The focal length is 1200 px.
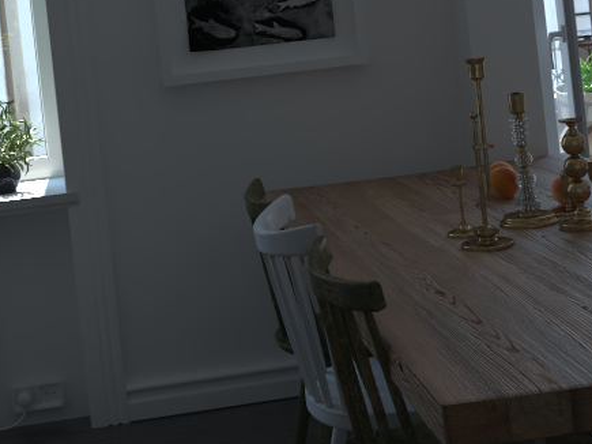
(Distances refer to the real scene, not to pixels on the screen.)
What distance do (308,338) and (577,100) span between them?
6.15 ft

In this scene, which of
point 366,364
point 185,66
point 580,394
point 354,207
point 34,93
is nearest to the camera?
point 580,394

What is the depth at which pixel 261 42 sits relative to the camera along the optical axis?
3954 mm

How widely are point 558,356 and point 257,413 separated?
2.29m

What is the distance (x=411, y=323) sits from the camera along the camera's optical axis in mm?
2080

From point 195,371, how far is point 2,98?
3.97 ft

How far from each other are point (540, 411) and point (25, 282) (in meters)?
2.70

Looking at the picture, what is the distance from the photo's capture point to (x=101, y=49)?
12.7ft

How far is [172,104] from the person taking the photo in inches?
155

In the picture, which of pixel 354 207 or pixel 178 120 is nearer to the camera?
pixel 354 207

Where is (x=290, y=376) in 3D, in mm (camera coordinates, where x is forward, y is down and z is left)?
(4121, 503, 19)

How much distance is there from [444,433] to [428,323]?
1.37 ft

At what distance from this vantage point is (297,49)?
3.98 meters

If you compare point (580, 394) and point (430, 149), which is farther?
point (430, 149)

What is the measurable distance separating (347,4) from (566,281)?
6.32 feet

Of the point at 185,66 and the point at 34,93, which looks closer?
the point at 185,66

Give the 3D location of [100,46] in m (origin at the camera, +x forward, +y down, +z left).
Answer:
(3.88, -0.57, 0.64)

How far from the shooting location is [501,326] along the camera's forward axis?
79.2 inches

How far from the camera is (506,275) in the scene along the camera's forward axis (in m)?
2.36

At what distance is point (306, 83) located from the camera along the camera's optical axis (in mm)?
3996

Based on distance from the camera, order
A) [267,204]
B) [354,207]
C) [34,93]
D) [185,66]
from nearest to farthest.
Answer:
[267,204]
[354,207]
[185,66]
[34,93]

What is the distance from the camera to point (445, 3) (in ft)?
13.2

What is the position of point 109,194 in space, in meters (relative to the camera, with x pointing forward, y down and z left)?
(3.96, -0.09, 0.61)
